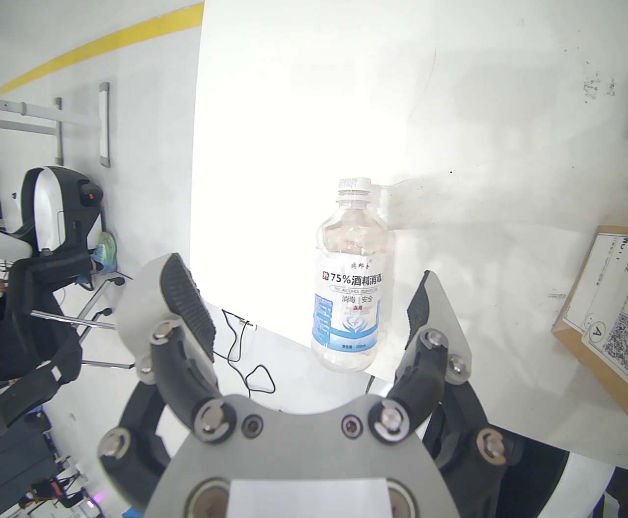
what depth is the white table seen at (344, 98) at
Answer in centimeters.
The white table seen at (344, 98) has a depth from the camera of 22.9 centimeters.
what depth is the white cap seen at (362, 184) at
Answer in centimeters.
The white cap seen at (362, 184) has a depth from the camera of 19.4 centimeters.
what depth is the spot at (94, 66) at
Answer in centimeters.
The spot at (94, 66) has a depth from the camera of 128.1 centimeters.
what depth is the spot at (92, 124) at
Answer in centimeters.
The spot at (92, 124) has a depth from the camera of 125.3 centimeters.
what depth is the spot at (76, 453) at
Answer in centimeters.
The spot at (76, 453) has a depth from the camera of 298.1 centimeters.
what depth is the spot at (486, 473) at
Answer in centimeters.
The spot at (486, 473) has a depth from the camera of 6.0 centimeters.
